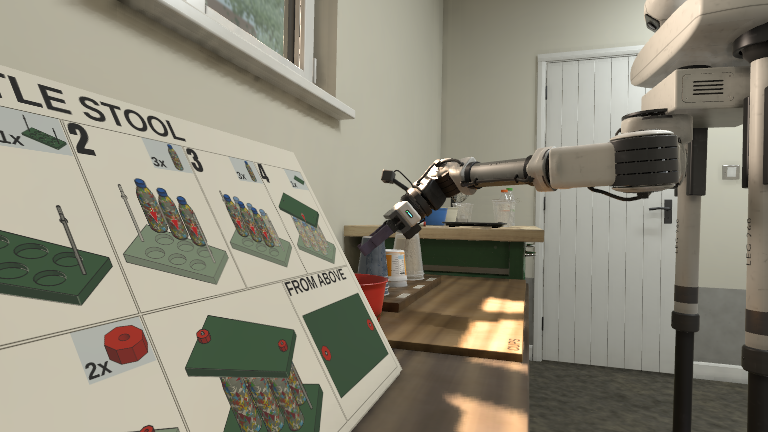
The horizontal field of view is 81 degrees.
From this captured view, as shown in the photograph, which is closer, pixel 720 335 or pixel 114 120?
pixel 114 120

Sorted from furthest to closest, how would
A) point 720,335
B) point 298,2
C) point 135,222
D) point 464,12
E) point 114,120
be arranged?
point 464,12 > point 720,335 > point 298,2 > point 114,120 > point 135,222

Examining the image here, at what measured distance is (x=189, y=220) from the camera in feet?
1.082

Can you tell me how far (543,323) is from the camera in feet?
9.755

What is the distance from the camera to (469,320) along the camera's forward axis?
76.3cm

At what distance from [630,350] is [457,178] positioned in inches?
101.68

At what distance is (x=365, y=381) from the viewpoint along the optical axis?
0.436m

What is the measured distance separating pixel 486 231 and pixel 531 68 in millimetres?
2056

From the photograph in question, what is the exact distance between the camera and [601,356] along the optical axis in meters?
2.869

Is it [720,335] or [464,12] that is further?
[464,12]

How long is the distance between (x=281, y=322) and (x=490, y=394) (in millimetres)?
243

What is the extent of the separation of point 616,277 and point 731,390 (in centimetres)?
82.5

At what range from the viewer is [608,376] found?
8.864ft

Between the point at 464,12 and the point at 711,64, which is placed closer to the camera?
the point at 711,64

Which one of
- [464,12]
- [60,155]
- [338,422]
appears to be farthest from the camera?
[464,12]

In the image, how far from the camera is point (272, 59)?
99.3cm

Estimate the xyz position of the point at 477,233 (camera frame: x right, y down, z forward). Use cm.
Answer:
(29.2, 5.5, 139.7)

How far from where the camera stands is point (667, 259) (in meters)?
2.764

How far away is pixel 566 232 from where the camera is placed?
2944mm

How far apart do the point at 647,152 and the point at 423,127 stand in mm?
2102

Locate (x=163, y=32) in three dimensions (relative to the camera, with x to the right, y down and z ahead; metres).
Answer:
(-0.382, -0.318, 0.774)

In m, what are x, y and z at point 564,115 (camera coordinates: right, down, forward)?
(1.194, -0.665, 2.957)

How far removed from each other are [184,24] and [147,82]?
121 millimetres
